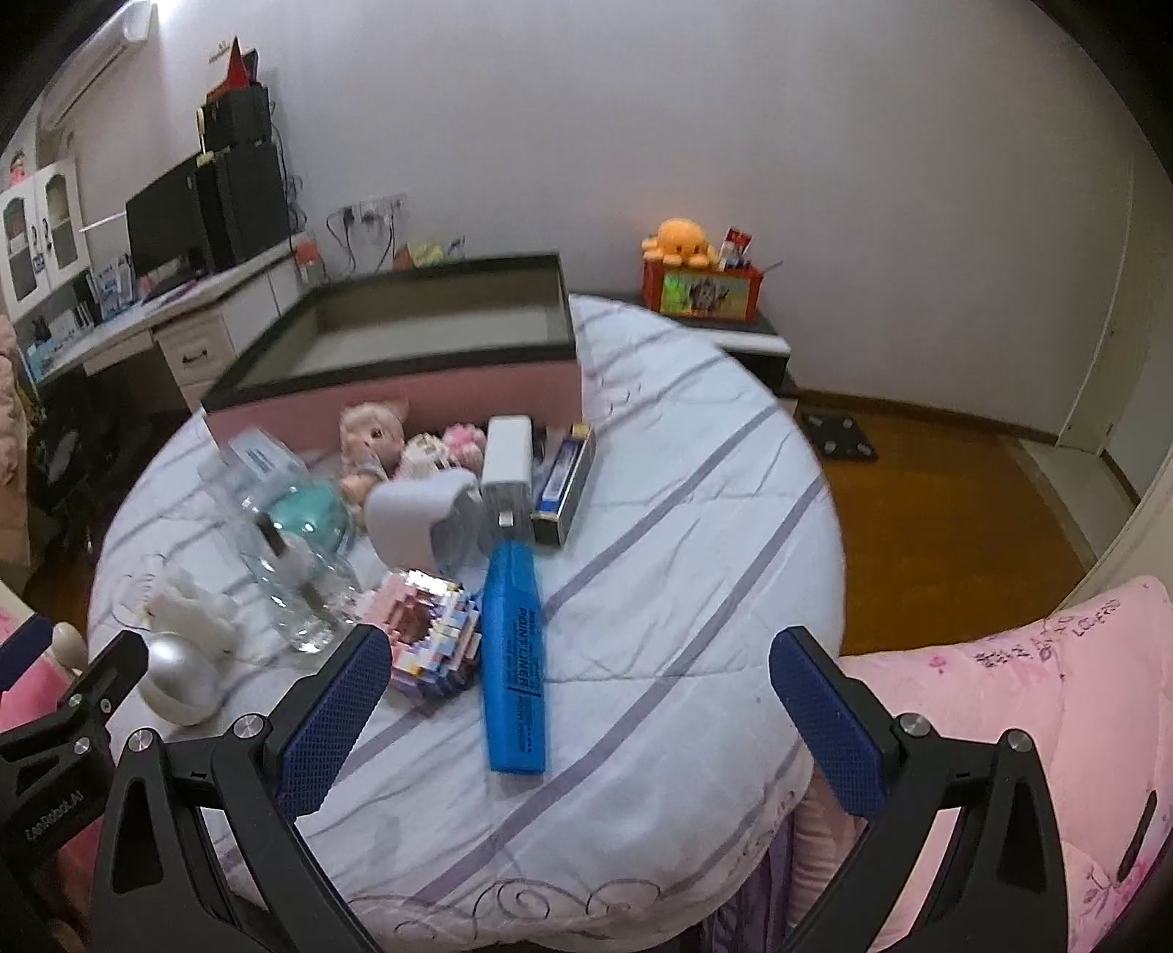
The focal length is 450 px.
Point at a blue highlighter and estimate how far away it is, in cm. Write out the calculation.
Pixel: (511, 649)
Edges: (480, 657), (543, 655)
Span in pixels = sqrt((543 - 480)^2 + (657 - 655)^2) = 63 px
Actual span ≈ 2.4 cm
Depth = focal length * actual span / span in pixels = 450 * 2.4 / 63 = 17.1 cm
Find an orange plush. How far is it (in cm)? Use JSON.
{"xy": [682, 243], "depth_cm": 103.8}
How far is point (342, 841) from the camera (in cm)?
11.6
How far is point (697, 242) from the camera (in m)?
1.03
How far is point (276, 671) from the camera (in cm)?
16.5
